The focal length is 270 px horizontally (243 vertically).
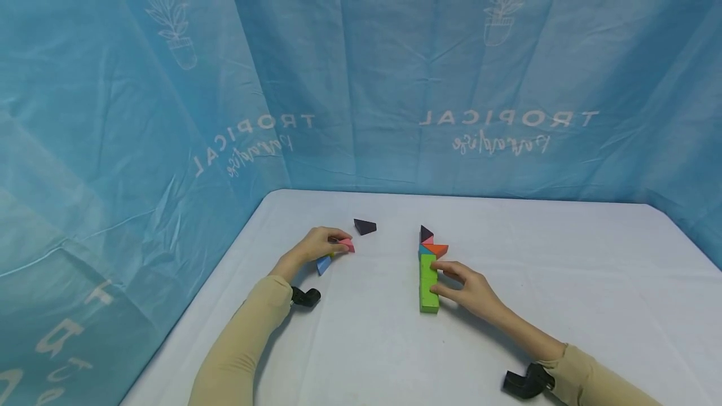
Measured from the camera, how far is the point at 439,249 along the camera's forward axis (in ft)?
1.86

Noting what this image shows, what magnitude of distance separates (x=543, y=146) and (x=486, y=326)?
46.4cm

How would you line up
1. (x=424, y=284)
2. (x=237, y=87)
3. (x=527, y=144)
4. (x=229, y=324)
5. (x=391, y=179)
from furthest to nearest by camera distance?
(x=391, y=179) > (x=527, y=144) > (x=237, y=87) > (x=424, y=284) > (x=229, y=324)

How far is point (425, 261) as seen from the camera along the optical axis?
1.792 feet

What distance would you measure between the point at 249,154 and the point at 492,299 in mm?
632

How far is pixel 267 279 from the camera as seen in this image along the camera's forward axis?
459 mm

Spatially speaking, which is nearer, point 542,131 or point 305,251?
point 305,251

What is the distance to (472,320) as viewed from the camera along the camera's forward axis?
476 mm

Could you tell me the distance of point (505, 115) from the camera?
0.62 m

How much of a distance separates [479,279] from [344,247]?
27.2 centimetres

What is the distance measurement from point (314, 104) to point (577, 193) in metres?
0.72

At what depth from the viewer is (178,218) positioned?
46.3 centimetres

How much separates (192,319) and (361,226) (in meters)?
0.38

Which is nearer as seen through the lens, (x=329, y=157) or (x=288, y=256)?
(x=288, y=256)

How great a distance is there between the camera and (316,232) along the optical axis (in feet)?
1.82

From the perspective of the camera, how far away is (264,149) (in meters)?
0.70

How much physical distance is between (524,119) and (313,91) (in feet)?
1.57

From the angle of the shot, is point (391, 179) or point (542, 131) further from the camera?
point (391, 179)

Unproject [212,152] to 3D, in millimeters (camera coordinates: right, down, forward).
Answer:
(-312, -110, 548)

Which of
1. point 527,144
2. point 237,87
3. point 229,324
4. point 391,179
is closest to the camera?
point 229,324

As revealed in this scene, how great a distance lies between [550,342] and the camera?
14.92 inches

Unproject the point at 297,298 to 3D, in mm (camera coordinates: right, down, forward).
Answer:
(-124, 190, 484)

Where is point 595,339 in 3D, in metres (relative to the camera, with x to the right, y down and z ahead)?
(0.362, 0.244, 0.434)
